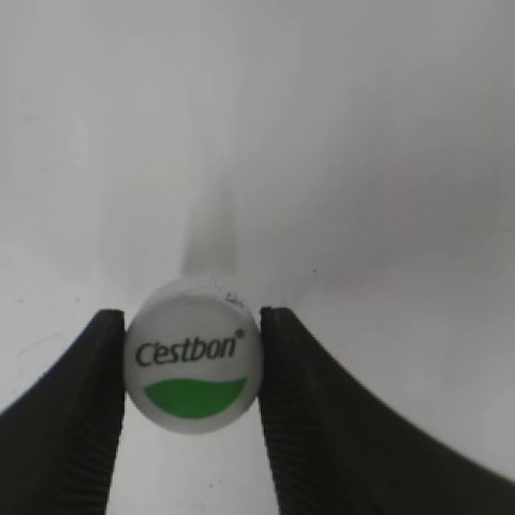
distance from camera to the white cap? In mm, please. 108 mm.
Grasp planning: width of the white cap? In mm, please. 28 mm.
